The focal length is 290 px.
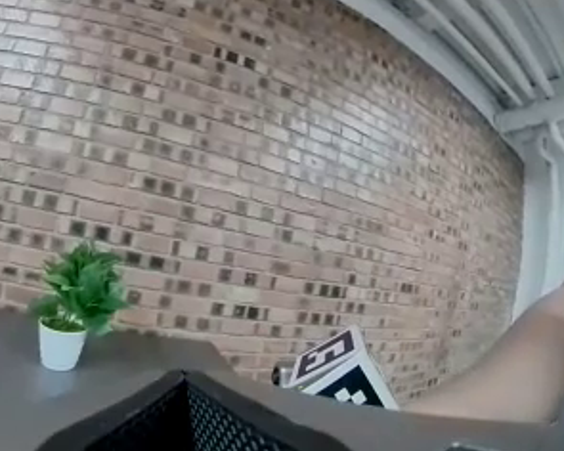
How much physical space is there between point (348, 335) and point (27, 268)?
0.856 m

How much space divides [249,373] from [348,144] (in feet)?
3.295

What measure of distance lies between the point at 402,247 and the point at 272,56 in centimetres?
105.3

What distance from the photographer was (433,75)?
66.45 inches

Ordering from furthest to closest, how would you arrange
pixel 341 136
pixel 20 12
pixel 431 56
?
pixel 431 56, pixel 341 136, pixel 20 12

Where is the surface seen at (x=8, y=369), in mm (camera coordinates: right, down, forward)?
(-494, 292, 351)

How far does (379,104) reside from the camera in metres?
1.376

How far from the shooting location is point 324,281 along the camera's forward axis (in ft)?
3.874

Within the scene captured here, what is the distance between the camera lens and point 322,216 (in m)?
1.169

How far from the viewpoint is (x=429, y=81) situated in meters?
1.654

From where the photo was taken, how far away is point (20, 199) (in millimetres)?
593

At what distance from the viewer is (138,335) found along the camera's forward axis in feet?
2.563

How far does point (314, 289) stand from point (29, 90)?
48.26 inches

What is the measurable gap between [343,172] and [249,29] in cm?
68.6

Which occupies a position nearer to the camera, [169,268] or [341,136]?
[169,268]

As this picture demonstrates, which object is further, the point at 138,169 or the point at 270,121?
the point at 270,121

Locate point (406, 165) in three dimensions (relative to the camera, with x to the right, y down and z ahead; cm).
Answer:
(63.3, -29.4, 147.0)

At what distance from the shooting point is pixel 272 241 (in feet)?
3.434

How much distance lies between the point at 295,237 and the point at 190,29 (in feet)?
2.807

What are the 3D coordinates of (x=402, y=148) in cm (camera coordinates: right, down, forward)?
(61.5, -37.8, 145.8)

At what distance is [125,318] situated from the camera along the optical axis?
30.37 inches

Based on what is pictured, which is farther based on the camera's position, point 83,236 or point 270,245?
point 270,245

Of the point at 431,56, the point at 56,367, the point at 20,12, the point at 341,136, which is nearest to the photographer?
the point at 56,367
